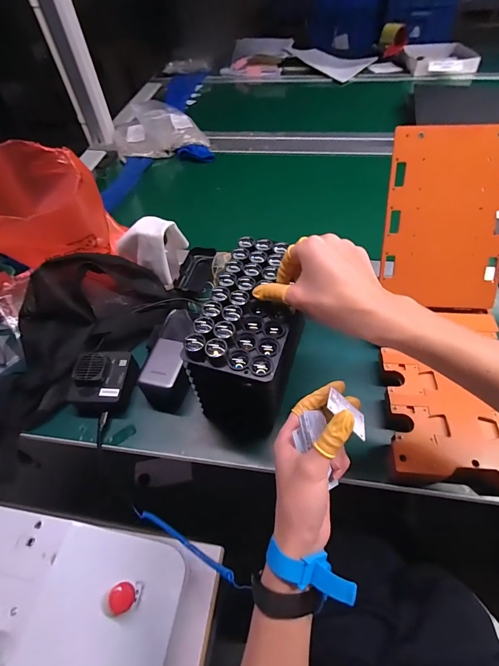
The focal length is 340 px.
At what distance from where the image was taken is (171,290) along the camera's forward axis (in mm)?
580

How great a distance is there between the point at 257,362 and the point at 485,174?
39.0cm

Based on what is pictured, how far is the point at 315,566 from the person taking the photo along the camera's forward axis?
0.289 meters

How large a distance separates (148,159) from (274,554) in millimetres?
899

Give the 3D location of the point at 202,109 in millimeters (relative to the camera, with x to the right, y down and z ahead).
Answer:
(-171, -820, 1255)

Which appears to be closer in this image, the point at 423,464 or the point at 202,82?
the point at 423,464

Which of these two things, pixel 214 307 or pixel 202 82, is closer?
pixel 214 307

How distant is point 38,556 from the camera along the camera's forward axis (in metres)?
0.387

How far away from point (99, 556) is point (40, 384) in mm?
231

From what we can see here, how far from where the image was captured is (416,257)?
18.64 inches

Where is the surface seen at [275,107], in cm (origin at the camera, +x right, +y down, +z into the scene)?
(9.3, -81.1, 123.2)

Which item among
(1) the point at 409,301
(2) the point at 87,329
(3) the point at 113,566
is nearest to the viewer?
(1) the point at 409,301

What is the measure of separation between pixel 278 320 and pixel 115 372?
245 millimetres

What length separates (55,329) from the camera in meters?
0.483

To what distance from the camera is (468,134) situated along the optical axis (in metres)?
0.433

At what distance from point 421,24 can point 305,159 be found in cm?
158.7

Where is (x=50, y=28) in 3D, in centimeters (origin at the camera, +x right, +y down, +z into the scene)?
(-43.3, -66.2, 74.5)

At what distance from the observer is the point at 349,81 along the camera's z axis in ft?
3.628

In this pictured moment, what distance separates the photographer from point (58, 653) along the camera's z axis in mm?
355

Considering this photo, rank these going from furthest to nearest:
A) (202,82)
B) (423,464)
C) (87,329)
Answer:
(202,82)
(87,329)
(423,464)

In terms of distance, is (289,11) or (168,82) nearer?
(168,82)

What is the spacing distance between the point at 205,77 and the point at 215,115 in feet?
0.380

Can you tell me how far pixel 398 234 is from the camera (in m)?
0.472
